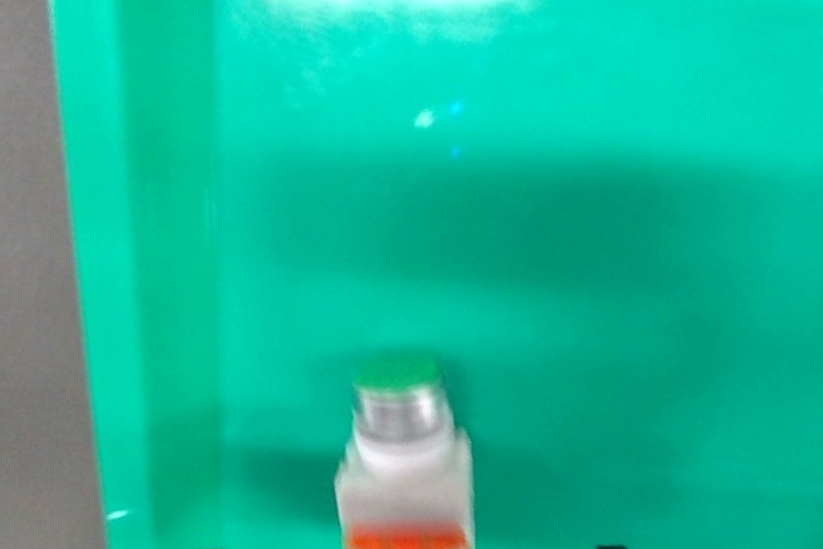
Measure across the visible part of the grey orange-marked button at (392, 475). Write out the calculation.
True span ≈ 4.0 cm
Edge pixels: (337, 475), (472, 475)
Span in the image = 472 − 337 = 135 px
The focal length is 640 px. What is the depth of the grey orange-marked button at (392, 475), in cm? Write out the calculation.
Depth = focal length × true span / span in the image = 640 × 4.0 / 135 = 19.0 cm
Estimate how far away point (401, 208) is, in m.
0.174
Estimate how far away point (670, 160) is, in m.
0.167
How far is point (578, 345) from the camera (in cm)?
18.9
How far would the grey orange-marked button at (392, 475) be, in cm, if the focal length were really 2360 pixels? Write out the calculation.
Depth = focal length × true span / span in the image = 2360 × 4.0 / 135 = 69.9 cm
